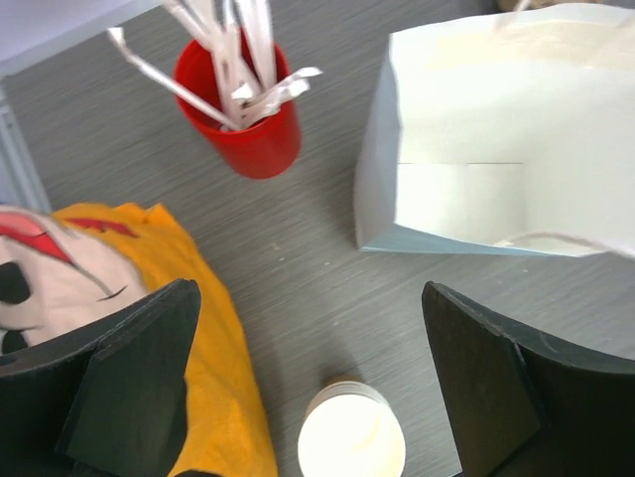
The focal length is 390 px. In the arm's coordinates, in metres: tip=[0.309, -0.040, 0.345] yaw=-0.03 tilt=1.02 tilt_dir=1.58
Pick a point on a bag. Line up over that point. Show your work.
Bag: at (499, 139)
Spot straight below the gripper: (328, 294)
Error right in the picture: about 0.182 m
Error up in the picture: about 0.161 m
Picture right, in the arm's axes = (cos(yaw), sin(yaw)) = (cos(-0.03), sin(-0.03)) = (1.000, -0.030)
Picture up, in the arm's axes = (-sin(yaw), cos(yaw)) = (0.030, 1.000)
Move = error right * picture right + error up * picture up = 0.182 * (1.000, -0.030) + 0.161 * (0.030, 1.000) = (0.187, 0.156) m
Target = tip + move = (0.309, -0.040) + (0.187, 0.156) = (0.496, 0.116) m
Distance to move = sqrt(0.187^2 + 0.156^2) = 0.244 m
Lined up to begin with (within 0.02 m)? 0.244 >= 0.02, so no
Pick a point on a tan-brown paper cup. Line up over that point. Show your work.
Tan-brown paper cup: at (351, 436)
Spot straight below the gripper: (328, 294)
Error right in the picture: about 0.022 m
Error up in the picture: about -0.118 m
Picture right, in the arm's axes = (cos(yaw), sin(yaw)) = (cos(-0.03), sin(-0.03)) = (1.000, -0.030)
Picture up, in the arm's axes = (-sin(yaw), cos(yaw)) = (0.030, 1.000)
Move = error right * picture right + error up * picture up = 0.022 * (1.000, -0.030) + (-0.118) * (0.030, 1.000) = (0.018, -0.119) m
Target = tip + move = (0.309, -0.040) + (0.018, -0.119) = (0.327, -0.159) m
Distance to move = sqrt(0.018^2 + (-0.119)^2) = 0.120 m
Lined up to begin with (within 0.02 m)? 0.120 >= 0.02, so no
